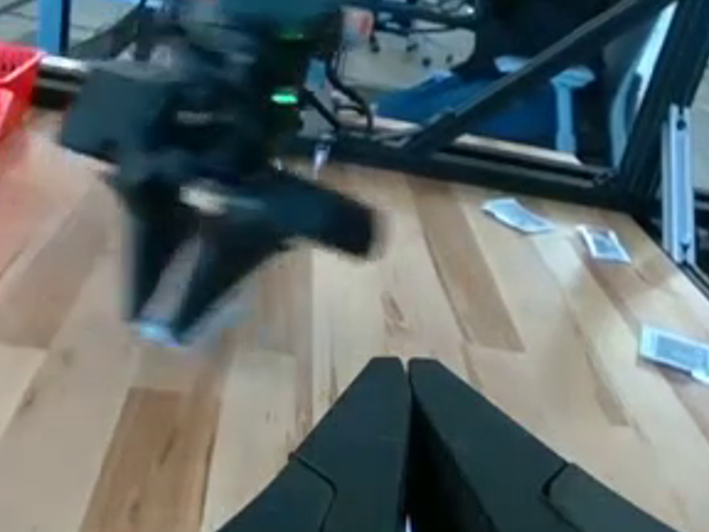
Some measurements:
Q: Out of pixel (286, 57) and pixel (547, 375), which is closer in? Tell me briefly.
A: Of pixel (286, 57) and pixel (547, 375), nearest the camera position is pixel (286, 57).
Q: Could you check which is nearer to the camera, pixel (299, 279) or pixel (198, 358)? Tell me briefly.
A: Of pixel (299, 279) and pixel (198, 358), the one in front from the camera's view is pixel (198, 358).
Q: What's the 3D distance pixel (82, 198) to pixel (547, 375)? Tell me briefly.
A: A straight line from pixel (82, 198) to pixel (547, 375) would be 0.345 m long.
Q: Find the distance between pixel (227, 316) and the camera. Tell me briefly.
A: From where the picture was taken, pixel (227, 316) is about 0.466 m away.
